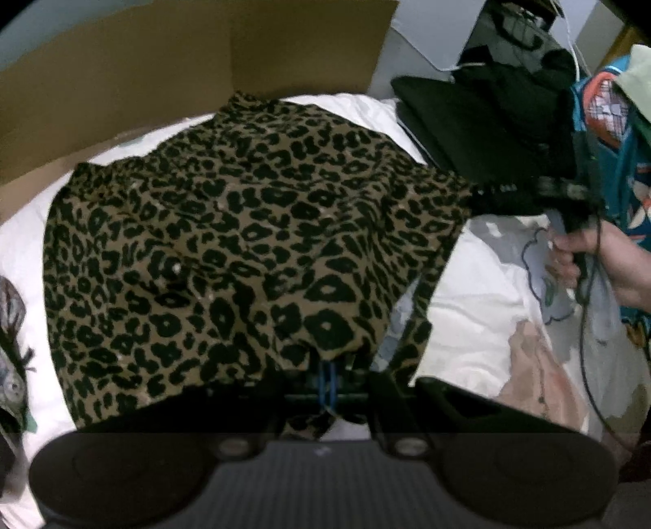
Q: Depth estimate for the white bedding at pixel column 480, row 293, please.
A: 29.1 centimetres
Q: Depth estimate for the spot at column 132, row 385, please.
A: 19.1 centimetres
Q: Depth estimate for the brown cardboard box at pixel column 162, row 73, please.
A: 31.1 centimetres
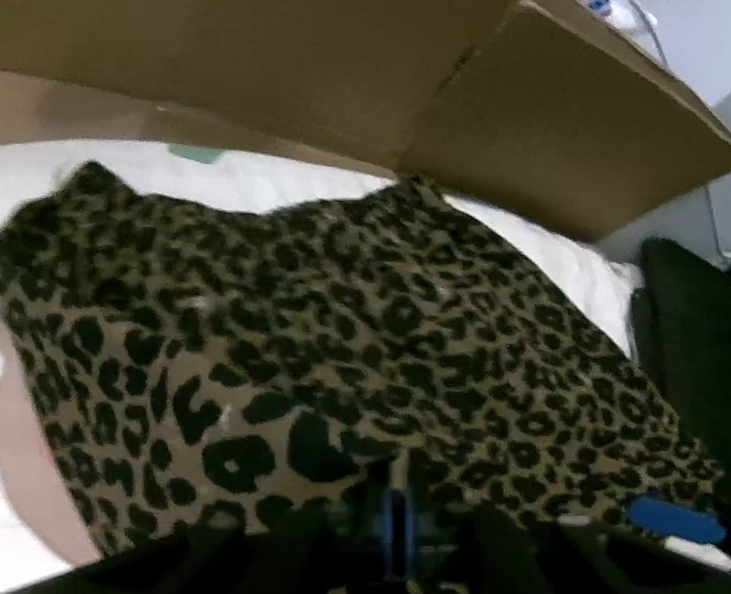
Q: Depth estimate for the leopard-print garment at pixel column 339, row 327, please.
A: 32.1 centimetres
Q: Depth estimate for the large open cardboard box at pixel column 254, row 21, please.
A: 32.8 centimetres
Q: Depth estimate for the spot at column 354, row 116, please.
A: 39.0 centimetres
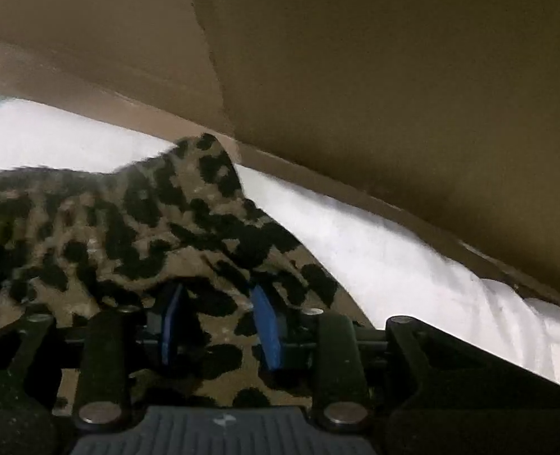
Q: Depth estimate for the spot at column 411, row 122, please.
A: 14.3 centimetres
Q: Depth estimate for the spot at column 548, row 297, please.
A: 17.5 centimetres
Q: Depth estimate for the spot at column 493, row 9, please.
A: 8.7 centimetres
